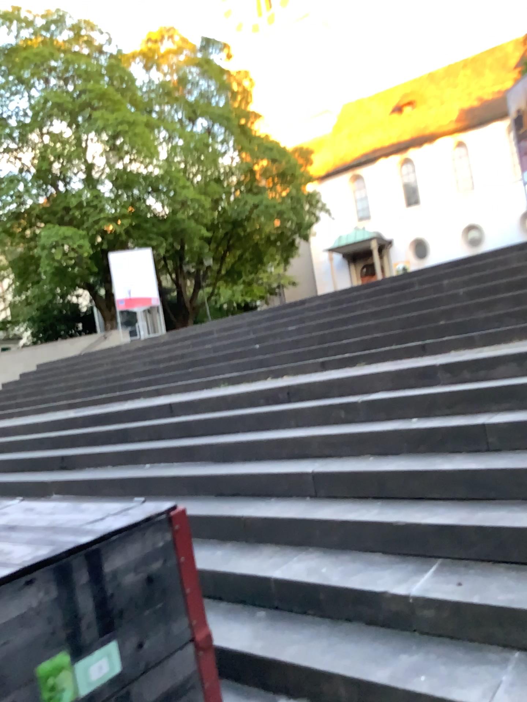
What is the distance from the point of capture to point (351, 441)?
3.38 metres

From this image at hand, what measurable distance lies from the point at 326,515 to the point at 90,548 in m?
1.54

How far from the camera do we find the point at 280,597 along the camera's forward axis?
8.28 ft

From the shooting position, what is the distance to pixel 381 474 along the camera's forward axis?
2.96 meters

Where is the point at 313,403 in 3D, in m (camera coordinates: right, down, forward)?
(0.36, 0.42, 4.12)

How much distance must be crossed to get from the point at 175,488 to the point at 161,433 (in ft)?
2.98

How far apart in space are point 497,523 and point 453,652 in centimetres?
60

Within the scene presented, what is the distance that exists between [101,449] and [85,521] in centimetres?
321

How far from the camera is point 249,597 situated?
2.64 m

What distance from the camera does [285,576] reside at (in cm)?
255

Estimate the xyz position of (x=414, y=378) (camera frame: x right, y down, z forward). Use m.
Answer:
(0.99, 0.23, 3.75)

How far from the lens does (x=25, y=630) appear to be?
4.59 ft

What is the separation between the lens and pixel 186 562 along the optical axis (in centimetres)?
183

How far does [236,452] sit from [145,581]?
2134 mm

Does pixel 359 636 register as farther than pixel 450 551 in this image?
No

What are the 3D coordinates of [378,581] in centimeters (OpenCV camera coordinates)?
(46, 94, 229)

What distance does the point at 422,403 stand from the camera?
3.44 metres

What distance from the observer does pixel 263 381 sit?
16.2 feet

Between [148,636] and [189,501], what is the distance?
6.23 ft
